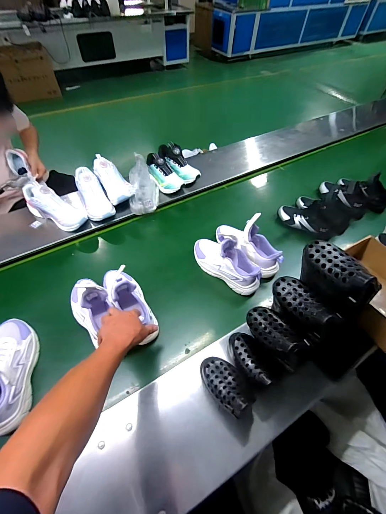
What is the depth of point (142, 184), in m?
0.874
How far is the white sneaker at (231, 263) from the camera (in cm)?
75.0
